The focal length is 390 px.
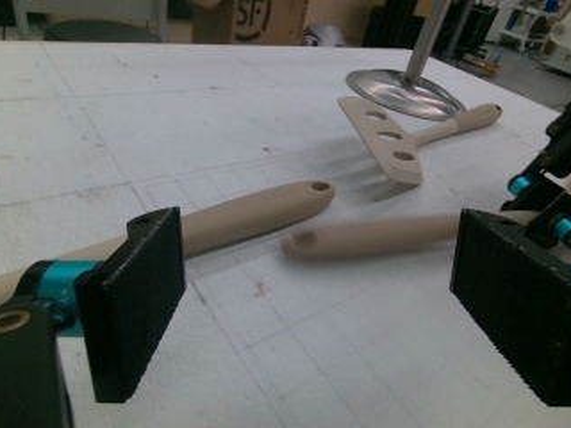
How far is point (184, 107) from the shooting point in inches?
12.70

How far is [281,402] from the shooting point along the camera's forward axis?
0.457ft

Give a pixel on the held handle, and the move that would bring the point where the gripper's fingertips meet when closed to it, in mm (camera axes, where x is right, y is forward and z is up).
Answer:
(368, 238), offset (35, 96, -7)

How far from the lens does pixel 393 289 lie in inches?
7.85

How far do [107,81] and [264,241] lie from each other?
23.5 centimetres

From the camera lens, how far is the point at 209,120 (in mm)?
314

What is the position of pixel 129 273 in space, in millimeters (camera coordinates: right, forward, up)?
(-29, 72, -11)

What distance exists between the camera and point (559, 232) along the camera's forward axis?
0.232 metres

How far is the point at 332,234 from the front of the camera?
0.203 meters

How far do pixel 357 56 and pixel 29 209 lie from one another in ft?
1.798

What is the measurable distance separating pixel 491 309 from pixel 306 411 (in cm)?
8.0

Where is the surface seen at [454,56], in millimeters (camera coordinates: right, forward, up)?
(1515, 3470, 1421)

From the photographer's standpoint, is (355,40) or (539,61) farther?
(539,61)

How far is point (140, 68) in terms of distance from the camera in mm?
376

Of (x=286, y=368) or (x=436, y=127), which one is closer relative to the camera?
(x=286, y=368)

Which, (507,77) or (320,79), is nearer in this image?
(320,79)

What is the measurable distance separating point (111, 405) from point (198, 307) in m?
0.050

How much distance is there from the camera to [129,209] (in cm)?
20.7
